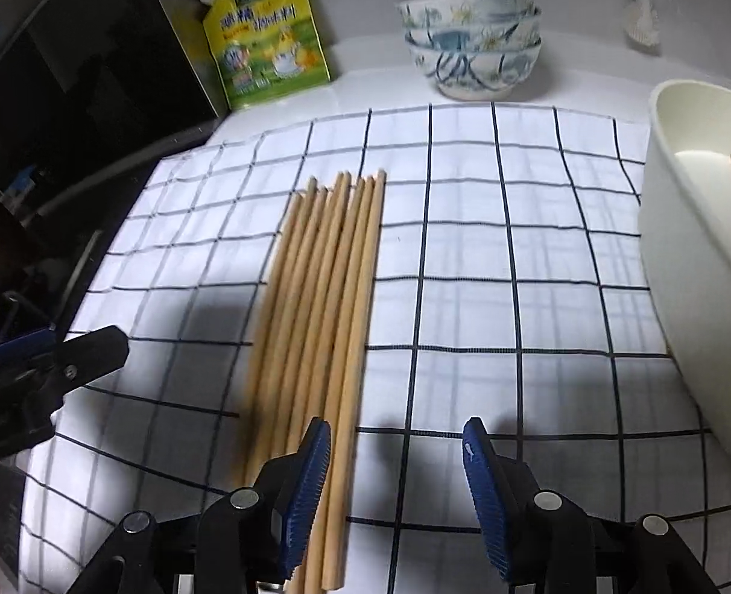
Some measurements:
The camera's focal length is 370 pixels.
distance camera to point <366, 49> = 13.8 in
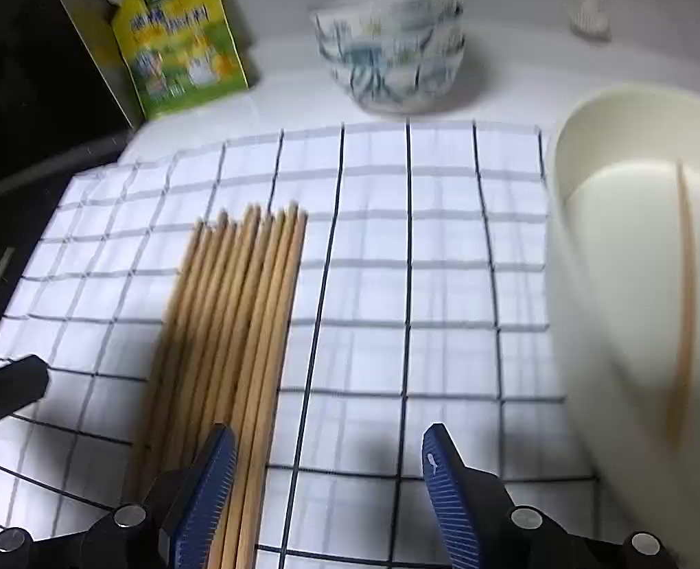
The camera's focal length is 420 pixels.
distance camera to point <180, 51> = 14.4 in
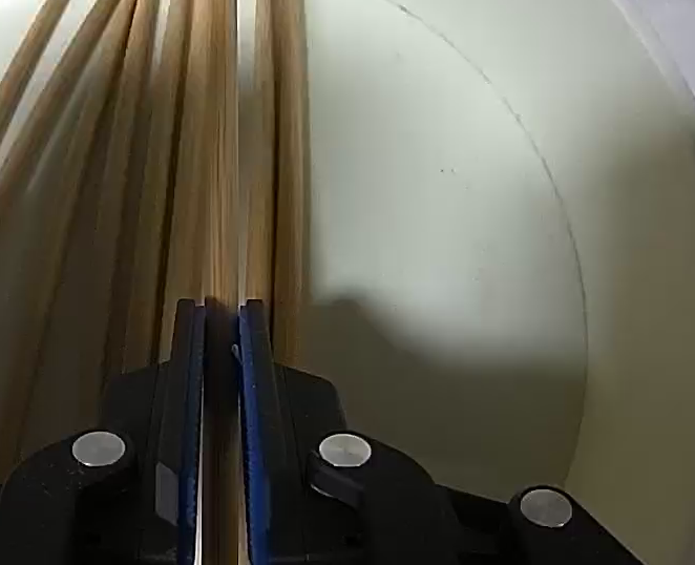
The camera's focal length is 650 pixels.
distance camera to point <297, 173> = 6.6 in
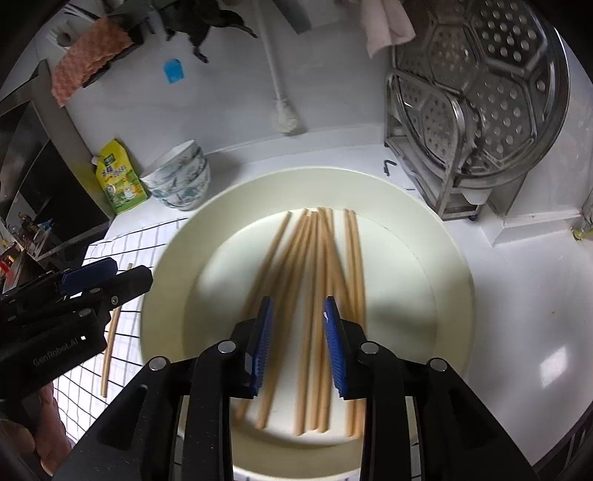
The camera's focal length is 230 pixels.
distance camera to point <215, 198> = 9.5 in
